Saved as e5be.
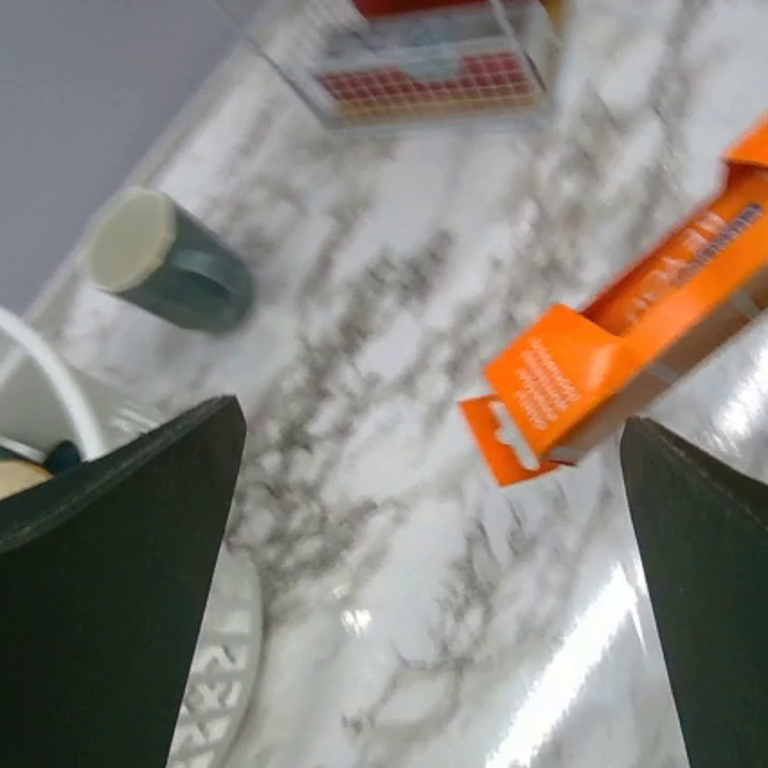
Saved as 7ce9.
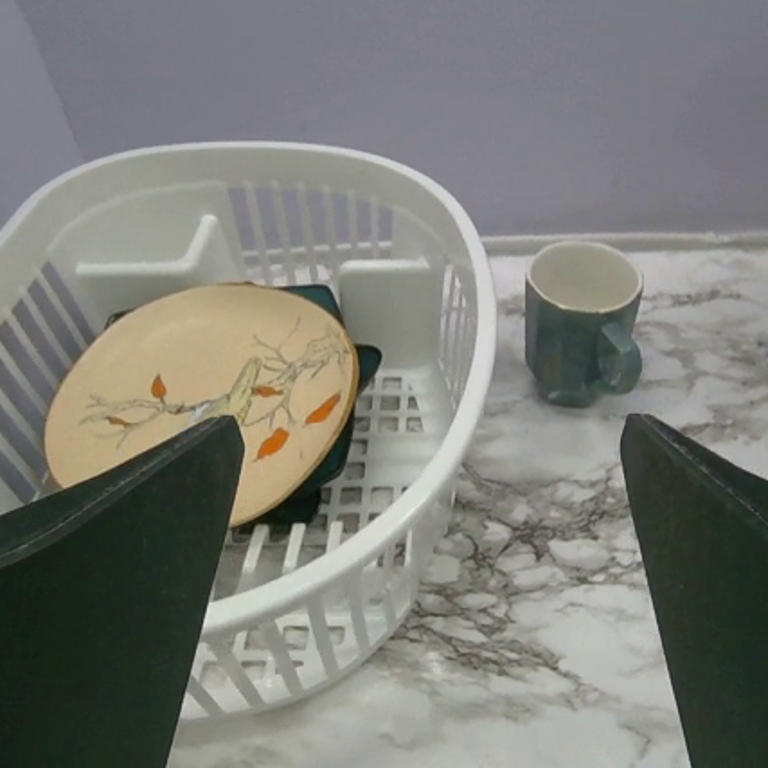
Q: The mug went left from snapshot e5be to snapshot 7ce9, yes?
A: No
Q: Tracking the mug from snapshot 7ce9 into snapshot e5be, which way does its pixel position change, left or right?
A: Left
